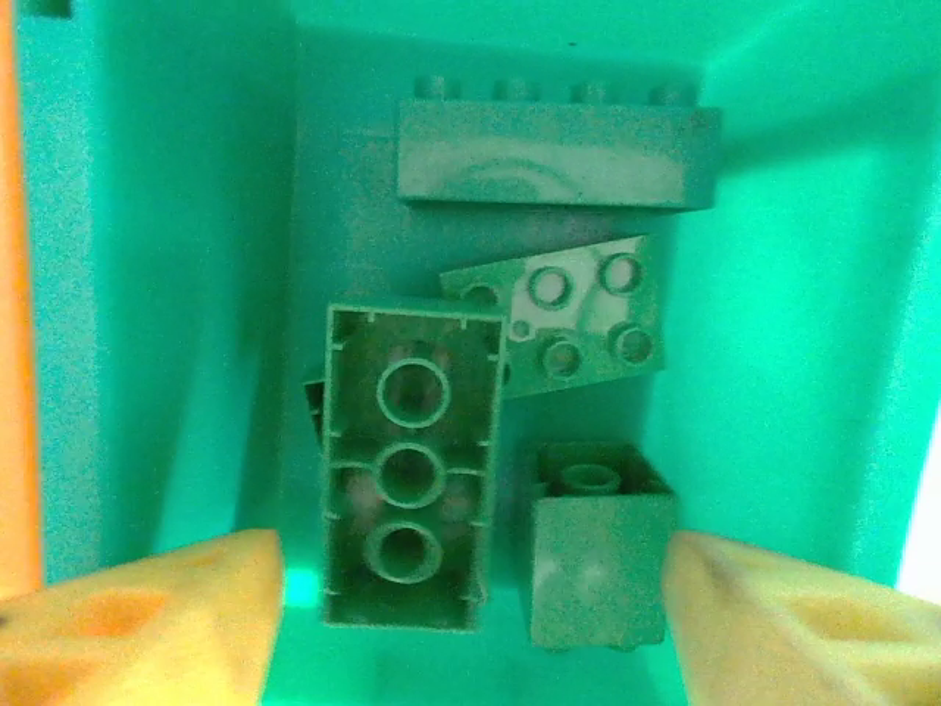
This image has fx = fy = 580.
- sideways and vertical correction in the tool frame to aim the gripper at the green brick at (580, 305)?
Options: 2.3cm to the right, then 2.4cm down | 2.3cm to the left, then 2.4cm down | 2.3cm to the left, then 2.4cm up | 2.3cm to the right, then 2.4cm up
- 2.3cm to the right, then 2.4cm up
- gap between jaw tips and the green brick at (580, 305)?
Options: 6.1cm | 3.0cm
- 6.1cm
